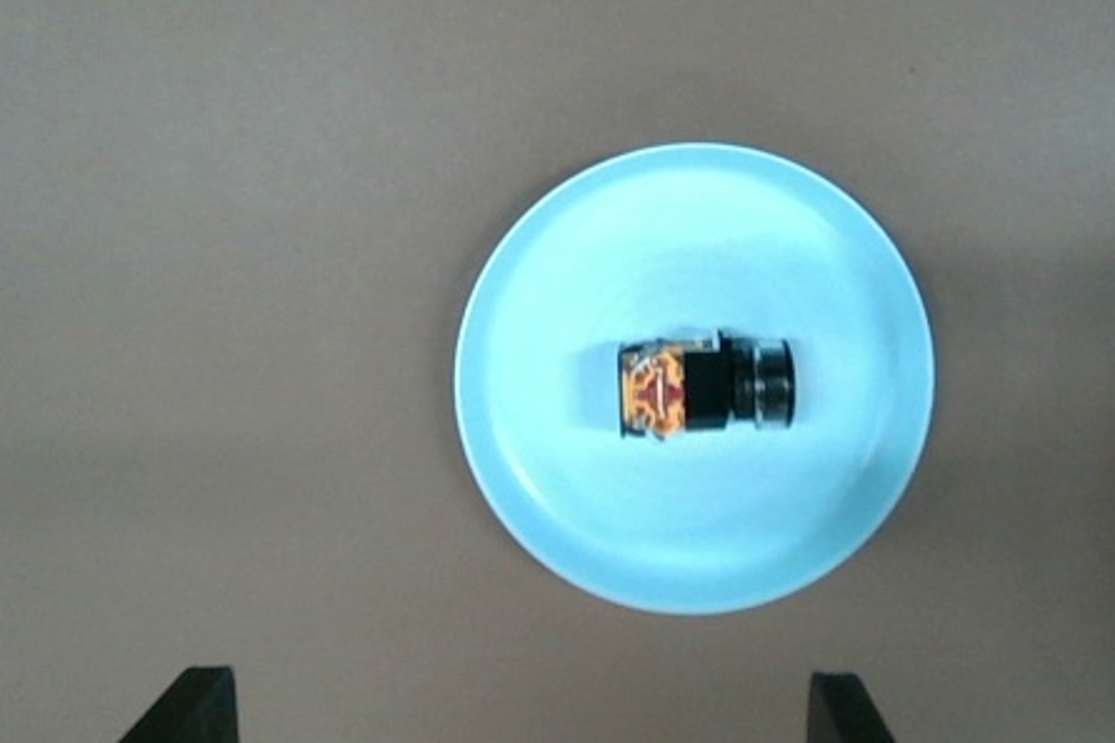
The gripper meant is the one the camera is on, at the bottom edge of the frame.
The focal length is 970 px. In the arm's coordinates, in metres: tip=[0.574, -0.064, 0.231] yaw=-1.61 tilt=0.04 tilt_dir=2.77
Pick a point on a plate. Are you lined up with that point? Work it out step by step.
Plate: pixel (588, 499)
Where the gripper would land: (565, 439)
Gap right in the picture ≈ 0.008 m
Gap up in the picture ≈ -0.026 m
Picture right, in the arm's axes = (cos(yaw), sin(yaw)) = (cos(-1.61), sin(-1.61)) = (-0.039, -0.999)
Picture up, in the arm's axes = (-sin(yaw), cos(yaw)) = (0.999, -0.039)
Move = gap right × picture right + gap up × picture up = 0.008 × (-0.039, -0.999) + (-0.026) × (0.999, -0.039) = (-0.026, -0.007) m
New position = tip + move = (0.574, -0.064) + (-0.026, -0.007) = (0.548, -0.071) m
Length of the move = √((-0.026)² + (-0.007)²) = 0.027 m
Lined up (within 0.02 m)? 0.027 ≥ 0.02, so no
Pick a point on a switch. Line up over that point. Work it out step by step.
Switch: pixel (708, 389)
Where the gripper would land: (565, 439)
Gap right in the picture ≈ 0.054 m
Gap up in the picture ≈ 0.024 m
Picture right, in the arm's axes = (cos(yaw), sin(yaw)) = (cos(-1.61), sin(-1.61)) = (-0.039, -0.999)
Picture up, in the arm's axes = (-sin(yaw), cos(yaw)) = (0.999, -0.039)
Move = gap right × picture right + gap up × picture up = 0.054 × (-0.039, -0.999) + 0.024 × (0.999, -0.039) = (0.022, -0.055) m
New position = tip + move = (0.574, -0.064) + (0.022, -0.055) = (0.596, -0.119) m
Length of the move = √(0.022² + (-0.055)²) = 0.059 m
Lined up already (within 0.02 m)? 0.059 ≥ 0.02, so no
